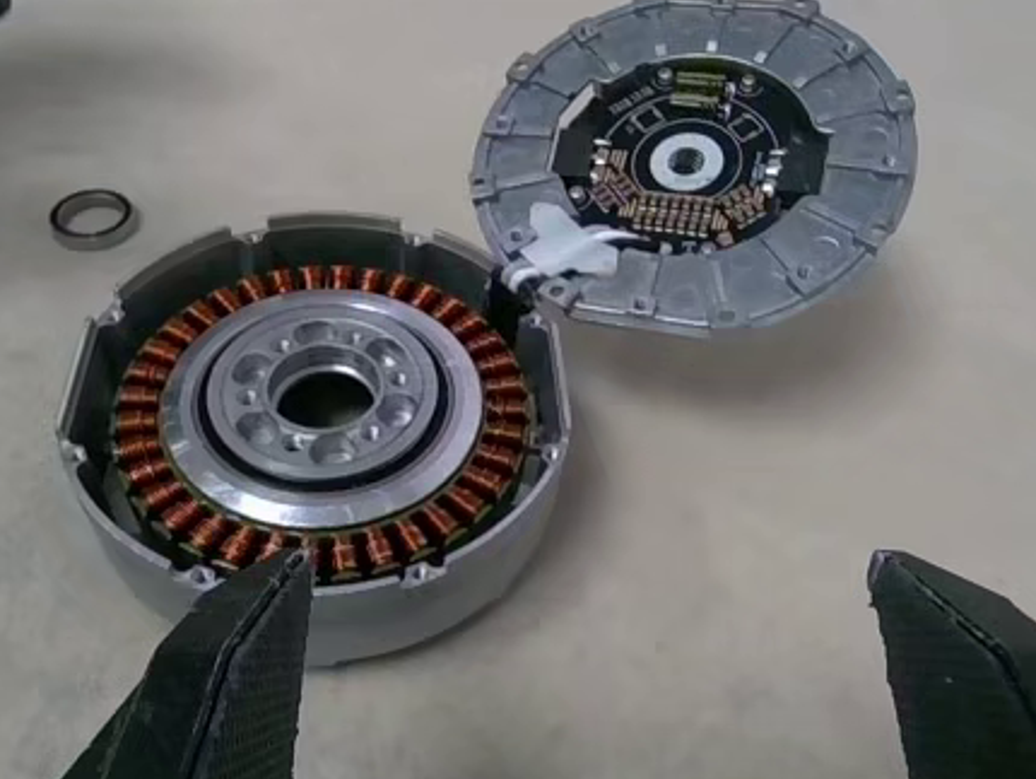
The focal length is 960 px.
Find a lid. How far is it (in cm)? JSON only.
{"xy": [723, 141], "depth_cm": 20.1}
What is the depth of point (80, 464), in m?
0.157
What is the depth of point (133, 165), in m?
0.244
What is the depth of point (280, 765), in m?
0.090
